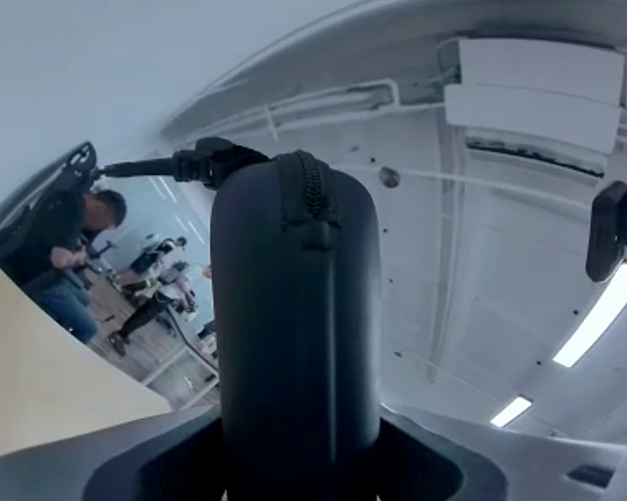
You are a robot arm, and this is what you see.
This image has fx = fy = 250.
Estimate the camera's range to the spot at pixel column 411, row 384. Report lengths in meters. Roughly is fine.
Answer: 4.74 m
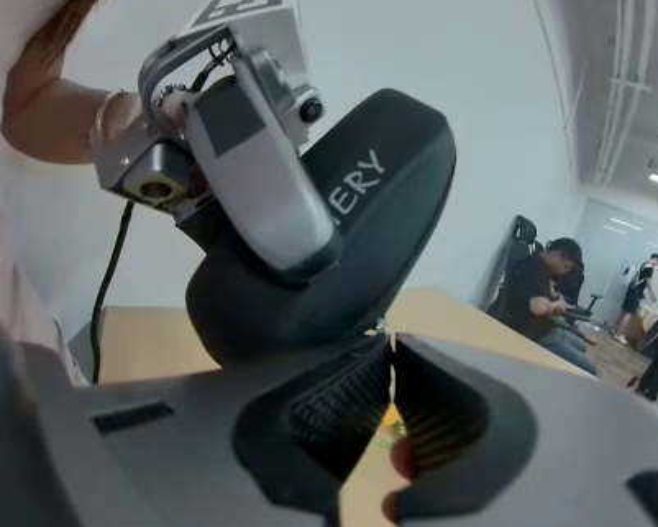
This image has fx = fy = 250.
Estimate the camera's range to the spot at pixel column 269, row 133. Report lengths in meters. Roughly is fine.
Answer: 0.09 m
